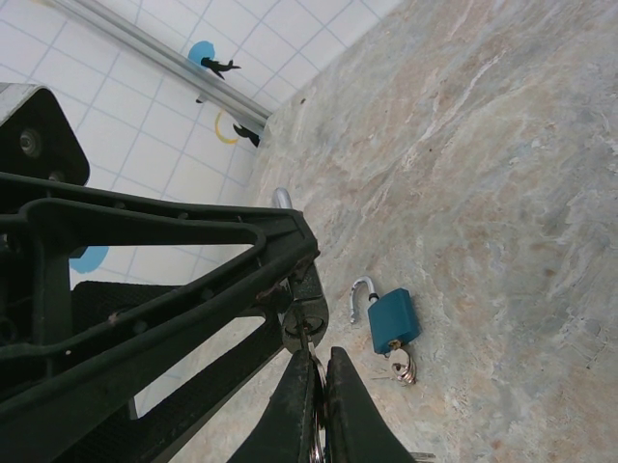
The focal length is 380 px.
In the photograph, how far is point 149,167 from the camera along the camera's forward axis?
26.51 inches

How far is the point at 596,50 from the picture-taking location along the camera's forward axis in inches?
9.15

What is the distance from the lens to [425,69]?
377mm

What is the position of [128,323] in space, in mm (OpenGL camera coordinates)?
(-35, -17, -71)

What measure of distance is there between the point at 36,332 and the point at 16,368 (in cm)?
1.1

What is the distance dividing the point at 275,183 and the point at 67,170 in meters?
0.45

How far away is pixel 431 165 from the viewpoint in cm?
31.4

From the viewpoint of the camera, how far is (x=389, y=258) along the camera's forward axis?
310 mm

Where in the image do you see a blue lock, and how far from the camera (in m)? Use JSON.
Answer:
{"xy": [392, 321], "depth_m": 0.261}

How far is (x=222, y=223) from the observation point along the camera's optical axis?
96mm

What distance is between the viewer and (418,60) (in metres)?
0.40

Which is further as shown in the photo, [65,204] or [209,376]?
[209,376]

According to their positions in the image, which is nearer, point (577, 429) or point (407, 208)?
point (577, 429)

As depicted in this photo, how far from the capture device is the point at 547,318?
195 millimetres

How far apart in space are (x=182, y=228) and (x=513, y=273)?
0.645 ft

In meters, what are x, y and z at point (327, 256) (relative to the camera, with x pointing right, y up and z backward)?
(0.015, -0.024, -0.386)

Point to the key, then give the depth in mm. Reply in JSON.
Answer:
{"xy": [315, 365], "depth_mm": 88}

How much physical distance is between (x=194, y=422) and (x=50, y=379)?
0.05 m

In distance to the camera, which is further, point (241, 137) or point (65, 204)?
point (241, 137)
